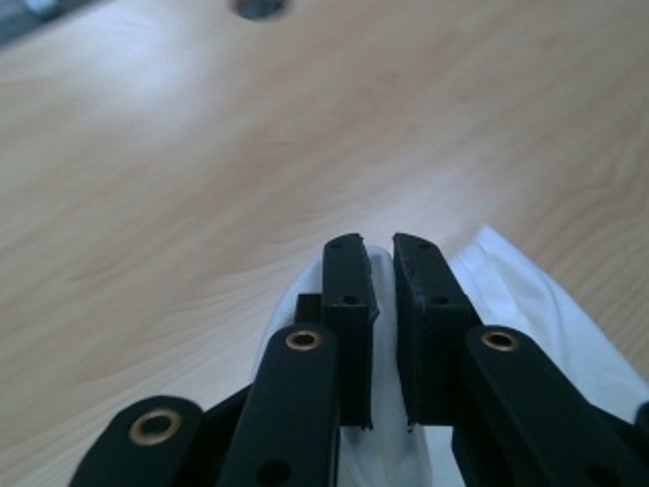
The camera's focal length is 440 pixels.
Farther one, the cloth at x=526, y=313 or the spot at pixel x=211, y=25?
the spot at pixel x=211, y=25
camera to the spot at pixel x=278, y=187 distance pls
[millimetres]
279mm
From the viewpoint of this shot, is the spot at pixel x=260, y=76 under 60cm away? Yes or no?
yes
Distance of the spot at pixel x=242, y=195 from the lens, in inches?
10.9in
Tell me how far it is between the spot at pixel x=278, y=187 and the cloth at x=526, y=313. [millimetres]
162mm
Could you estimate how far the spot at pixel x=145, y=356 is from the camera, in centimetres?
23.7cm
